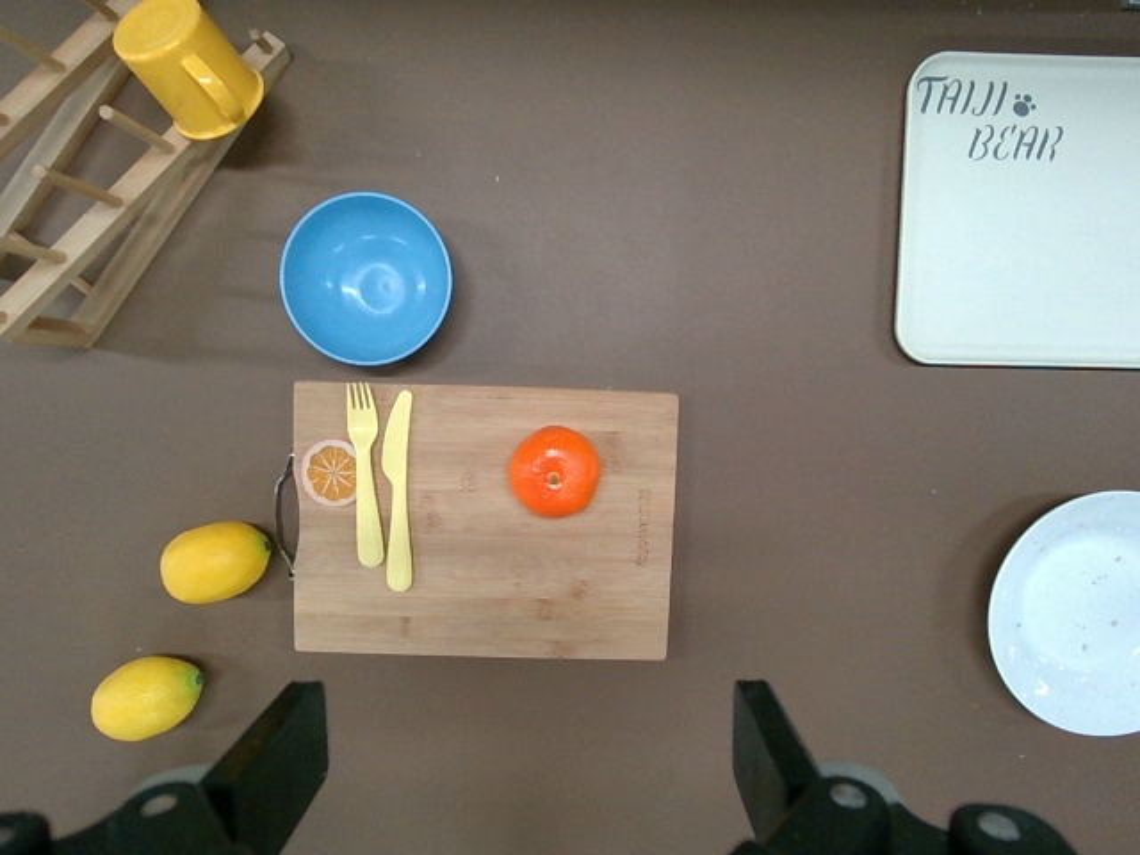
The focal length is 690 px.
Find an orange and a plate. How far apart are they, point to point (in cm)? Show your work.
Orange: at (553, 472), depth ~ 54.7 cm
Plate: at (1076, 615), depth ~ 62.7 cm
Gap across the image ~ 49.6 cm
Depth gap = 62.7 - 54.7 = 8.0 cm
Straight-line distance = sqrt(gap across the image**2 + depth gap**2) = sqrt(49.6**2 + 8.0**2) = 50.2 cm
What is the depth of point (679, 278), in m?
0.603
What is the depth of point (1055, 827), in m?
0.648
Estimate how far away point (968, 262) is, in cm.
60.7
